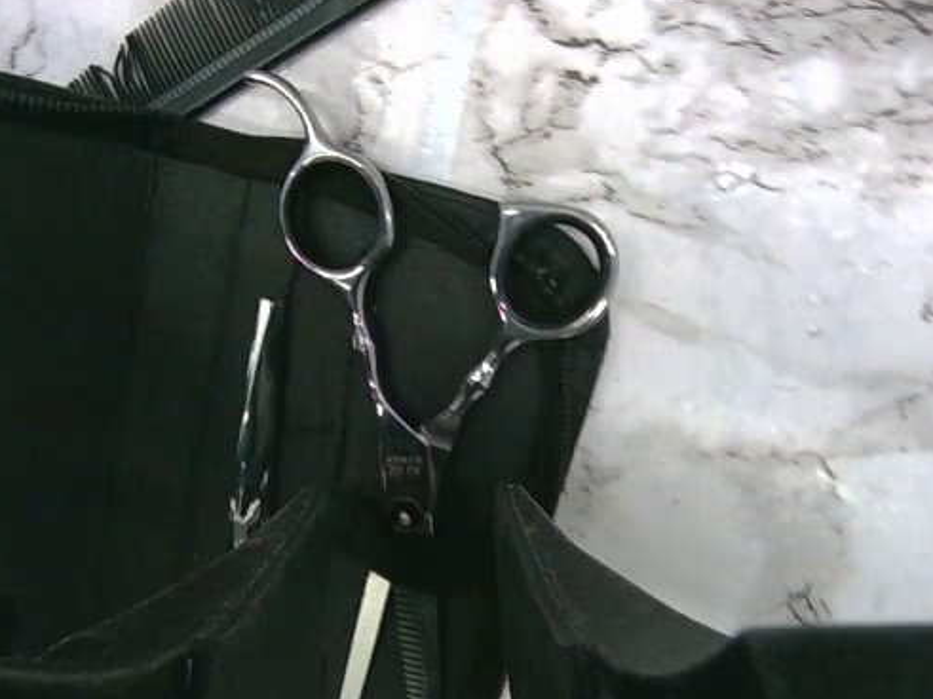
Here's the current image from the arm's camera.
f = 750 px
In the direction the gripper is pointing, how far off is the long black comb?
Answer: About 8.5 centimeters.
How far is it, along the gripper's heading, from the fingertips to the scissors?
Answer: About 2.1 centimeters.
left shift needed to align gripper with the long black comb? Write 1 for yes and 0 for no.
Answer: 1
